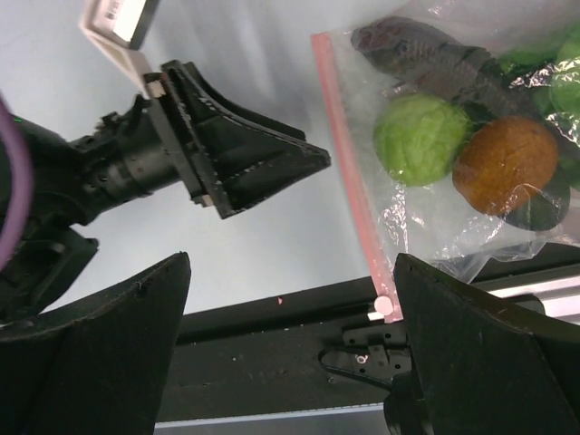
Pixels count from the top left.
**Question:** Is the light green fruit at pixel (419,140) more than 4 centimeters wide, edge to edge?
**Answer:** Yep.

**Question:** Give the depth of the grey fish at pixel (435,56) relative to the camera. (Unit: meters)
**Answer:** I'd estimate 0.263 meters.

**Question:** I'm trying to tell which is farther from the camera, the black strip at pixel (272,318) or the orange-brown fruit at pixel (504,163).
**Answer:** Looks like the black strip.

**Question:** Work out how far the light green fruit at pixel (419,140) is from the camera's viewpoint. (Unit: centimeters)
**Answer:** I'd say 26.5 centimeters.

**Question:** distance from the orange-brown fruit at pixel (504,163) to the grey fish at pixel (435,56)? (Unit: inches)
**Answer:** It comes to 3.8 inches.

